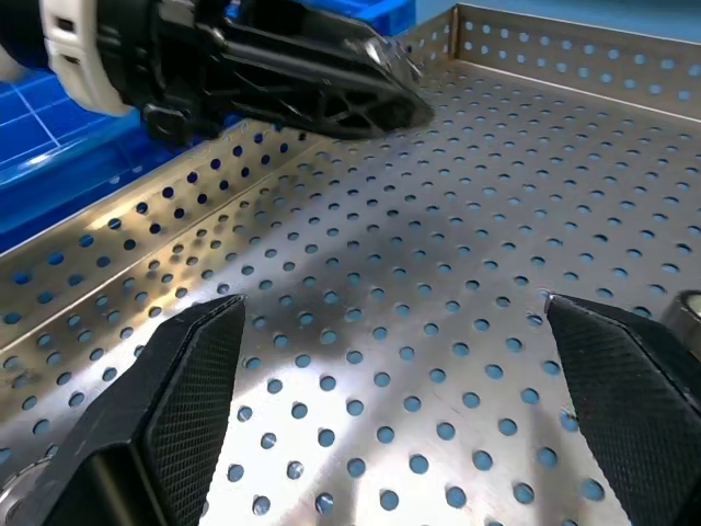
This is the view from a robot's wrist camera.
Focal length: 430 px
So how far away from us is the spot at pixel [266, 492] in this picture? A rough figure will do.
approx. 0.15 metres
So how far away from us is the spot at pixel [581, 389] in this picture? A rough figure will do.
approx. 0.09 metres
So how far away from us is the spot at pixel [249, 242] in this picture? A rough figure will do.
approx. 0.23 metres
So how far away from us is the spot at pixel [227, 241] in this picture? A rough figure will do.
approx. 0.23 metres
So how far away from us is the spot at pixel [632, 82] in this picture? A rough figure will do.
approx. 0.28 metres
